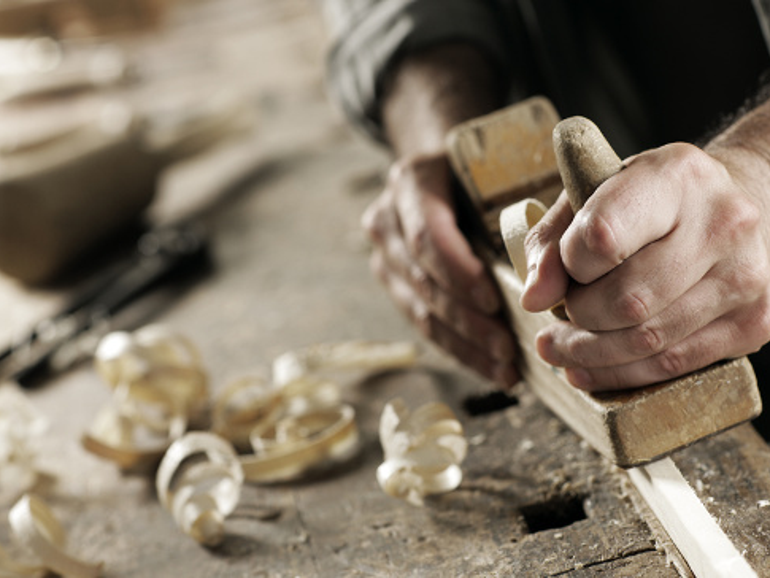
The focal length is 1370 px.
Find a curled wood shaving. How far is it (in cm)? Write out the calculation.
Pixel: (300, 408)
Edge pixels: (242, 448), (405, 342)
Size in pixels = √((405 − 242)² + (448 − 342)²) = 194 px
Actual size ≈ 10.0 cm
Depth = focal length × actual size / size in pixels = 1370 × 10.0 / 194 = 70.6 cm
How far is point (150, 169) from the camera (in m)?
1.05
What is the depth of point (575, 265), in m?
0.53
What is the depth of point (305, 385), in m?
0.72
